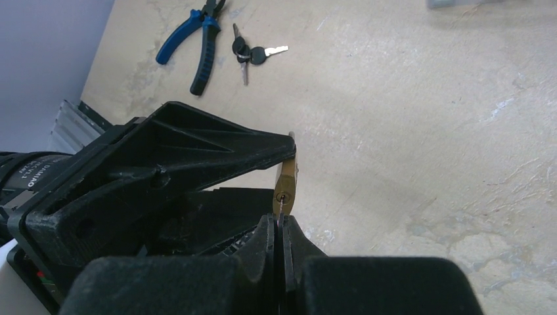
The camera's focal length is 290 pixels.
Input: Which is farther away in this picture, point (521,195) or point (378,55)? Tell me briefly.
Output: Looking at point (521,195) and point (378,55), the one further back is point (378,55).
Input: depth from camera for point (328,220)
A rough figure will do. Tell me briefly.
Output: Point (328,220) appears at a camera distance of 310 millimeters.
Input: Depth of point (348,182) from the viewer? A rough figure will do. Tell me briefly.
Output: The distance between the lens and point (348,182) is 303 millimeters.
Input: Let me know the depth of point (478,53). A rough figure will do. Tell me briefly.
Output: Point (478,53) is at a depth of 256 millimeters.
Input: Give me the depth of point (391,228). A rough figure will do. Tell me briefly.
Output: From where the picture was taken, point (391,228) is about 278 millimeters away.
